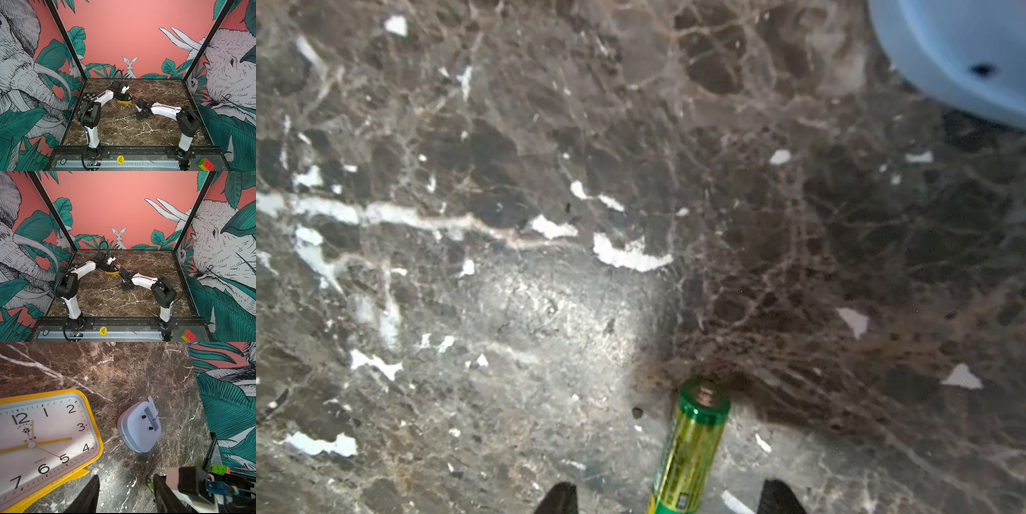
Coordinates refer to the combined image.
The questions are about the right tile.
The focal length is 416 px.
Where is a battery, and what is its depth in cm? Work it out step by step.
Pixel: (683, 470)
Endpoints: (660, 466), (706, 478)
Size in the image = √((706 − 660)² + (478 − 466)²) = 48 px
True size ≈ 1.2 cm
Distance from the camera = focal length × true size ÷ size in the image = 416 × 1.2 ÷ 48 = 10.4 cm
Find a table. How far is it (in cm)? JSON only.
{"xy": [398, 139], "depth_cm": 11.3}
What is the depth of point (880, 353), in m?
0.102
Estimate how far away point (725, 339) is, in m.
0.109
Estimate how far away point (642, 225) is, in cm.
10.6
